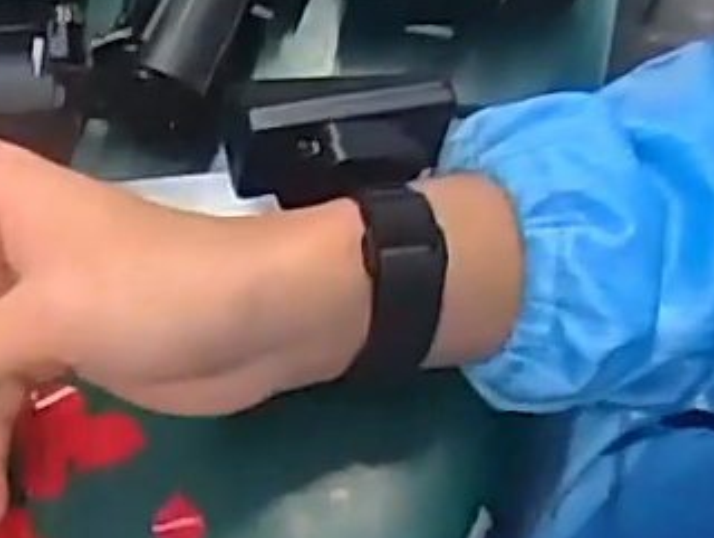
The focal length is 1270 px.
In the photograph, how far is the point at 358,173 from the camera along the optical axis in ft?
1.230

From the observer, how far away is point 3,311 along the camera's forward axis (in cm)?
31.5

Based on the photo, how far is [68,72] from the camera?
1.414 ft

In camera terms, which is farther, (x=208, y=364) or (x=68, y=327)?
(x=208, y=364)

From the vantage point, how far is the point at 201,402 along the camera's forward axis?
36.1 cm

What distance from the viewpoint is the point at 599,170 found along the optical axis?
0.386m

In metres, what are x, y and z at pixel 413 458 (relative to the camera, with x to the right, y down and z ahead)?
(0.018, 0.061, 0.414)

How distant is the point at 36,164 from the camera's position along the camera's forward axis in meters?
0.342

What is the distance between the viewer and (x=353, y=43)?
1.589 feet

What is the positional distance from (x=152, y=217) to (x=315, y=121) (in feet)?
0.217

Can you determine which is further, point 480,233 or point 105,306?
point 480,233

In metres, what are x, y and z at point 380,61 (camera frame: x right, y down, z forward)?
(0.009, -0.080, 0.493)

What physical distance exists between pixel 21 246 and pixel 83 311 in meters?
0.032

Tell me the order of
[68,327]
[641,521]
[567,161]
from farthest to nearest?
[641,521] > [567,161] > [68,327]

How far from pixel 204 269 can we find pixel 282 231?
0.032m

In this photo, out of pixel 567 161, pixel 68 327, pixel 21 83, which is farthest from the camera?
pixel 21 83

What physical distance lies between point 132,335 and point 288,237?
5.7cm

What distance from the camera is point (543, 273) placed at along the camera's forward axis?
383mm

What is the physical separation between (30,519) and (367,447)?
11.1 centimetres

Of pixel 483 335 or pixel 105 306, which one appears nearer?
pixel 105 306

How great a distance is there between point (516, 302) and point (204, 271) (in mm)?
108

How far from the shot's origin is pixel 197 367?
0.342 metres

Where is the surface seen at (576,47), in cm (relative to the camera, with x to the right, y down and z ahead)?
(8.7, -8.8, 51.2)
